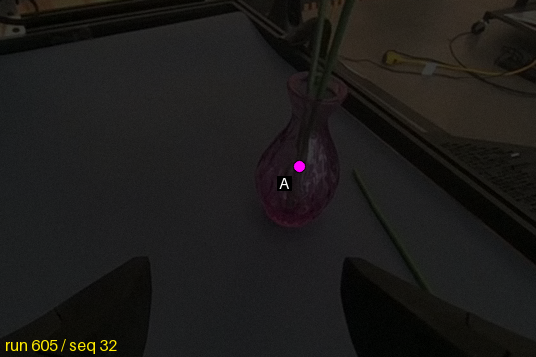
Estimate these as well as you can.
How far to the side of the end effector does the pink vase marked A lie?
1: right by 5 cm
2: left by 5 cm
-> 1
